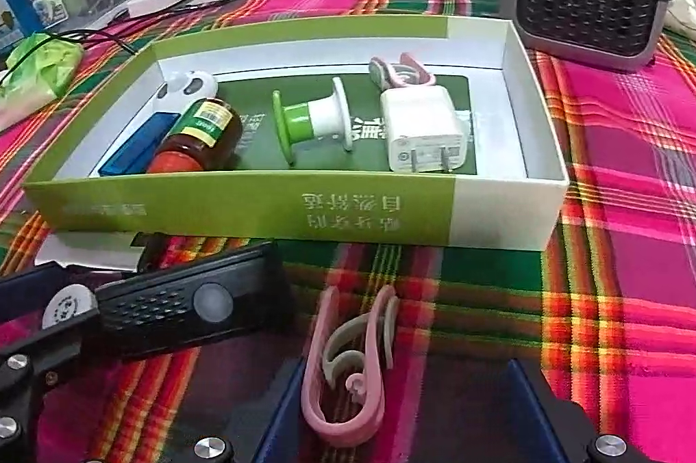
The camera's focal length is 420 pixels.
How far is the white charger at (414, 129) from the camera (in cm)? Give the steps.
Actual span ~ 3.2 cm
Edge pixels: (385, 133), (462, 124)
Apparent span = sqrt((462 - 385)**2 + (133 - 124)**2) = 78 px
Distance = focal length * actual span / apparent span = 420 * 3.2 / 78 = 17.2 cm
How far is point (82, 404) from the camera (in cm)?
11.3
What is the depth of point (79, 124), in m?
0.174
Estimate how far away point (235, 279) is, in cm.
12.0
